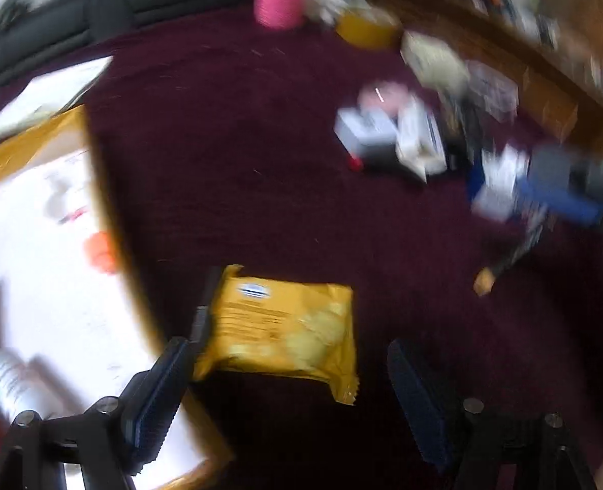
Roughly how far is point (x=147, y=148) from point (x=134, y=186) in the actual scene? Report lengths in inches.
roughly 2 inches
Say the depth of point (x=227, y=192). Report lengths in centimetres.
roughly 22 centimetres
